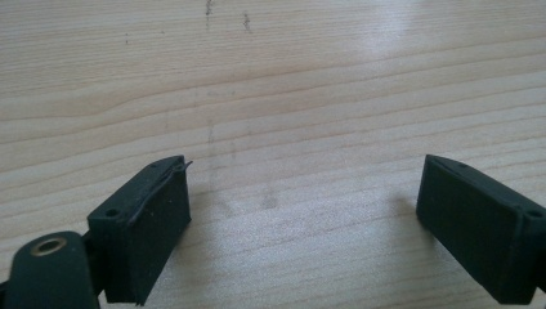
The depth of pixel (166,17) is 0.16 m.
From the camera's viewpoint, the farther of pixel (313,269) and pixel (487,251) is pixel (313,269).
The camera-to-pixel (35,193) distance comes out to 0.11 m.
